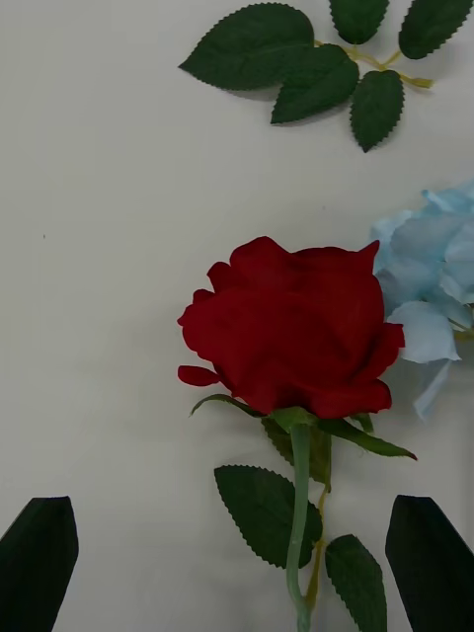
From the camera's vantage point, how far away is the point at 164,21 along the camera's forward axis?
0.755 ft

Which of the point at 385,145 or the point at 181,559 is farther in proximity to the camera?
the point at 385,145

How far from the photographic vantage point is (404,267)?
0.153m

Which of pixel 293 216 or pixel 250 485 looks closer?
pixel 250 485

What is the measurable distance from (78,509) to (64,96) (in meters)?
0.227

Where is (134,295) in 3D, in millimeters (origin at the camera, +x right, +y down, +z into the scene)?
(-53, -11, 206)

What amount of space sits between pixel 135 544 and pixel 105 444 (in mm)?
50

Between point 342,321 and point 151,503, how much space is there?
0.135 m

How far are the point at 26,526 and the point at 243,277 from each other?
3.68 inches

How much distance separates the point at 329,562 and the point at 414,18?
0.906 ft

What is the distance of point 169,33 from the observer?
229 millimetres

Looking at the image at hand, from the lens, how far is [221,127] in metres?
0.220

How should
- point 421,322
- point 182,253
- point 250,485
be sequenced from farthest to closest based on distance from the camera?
point 182,253 → point 250,485 → point 421,322

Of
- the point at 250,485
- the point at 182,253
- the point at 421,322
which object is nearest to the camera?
the point at 421,322

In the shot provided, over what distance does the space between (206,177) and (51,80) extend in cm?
11.0

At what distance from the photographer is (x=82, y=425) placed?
0.196 meters

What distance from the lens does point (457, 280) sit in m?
0.141

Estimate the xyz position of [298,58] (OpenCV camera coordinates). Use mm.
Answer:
(36, -144, 213)

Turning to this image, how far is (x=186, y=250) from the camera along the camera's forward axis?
0.687 ft

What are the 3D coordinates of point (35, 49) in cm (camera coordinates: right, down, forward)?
(-11.9, -15.9, 22.7)

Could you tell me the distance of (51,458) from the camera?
0.193m

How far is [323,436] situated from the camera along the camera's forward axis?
0.612 ft
